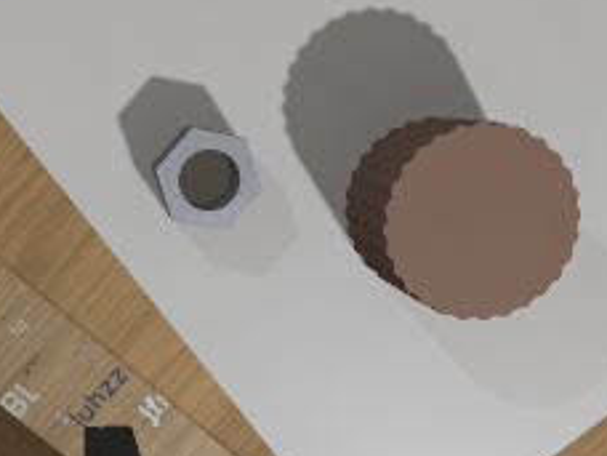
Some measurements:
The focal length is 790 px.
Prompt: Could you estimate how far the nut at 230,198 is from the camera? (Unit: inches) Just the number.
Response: 8.5

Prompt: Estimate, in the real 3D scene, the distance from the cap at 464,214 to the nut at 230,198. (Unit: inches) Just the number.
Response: 2.3

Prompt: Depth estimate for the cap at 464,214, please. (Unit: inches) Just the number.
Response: 8.5

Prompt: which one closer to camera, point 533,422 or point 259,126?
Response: point 259,126

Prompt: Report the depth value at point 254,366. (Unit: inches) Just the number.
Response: 9.4

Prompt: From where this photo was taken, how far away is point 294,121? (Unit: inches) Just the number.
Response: 9.0

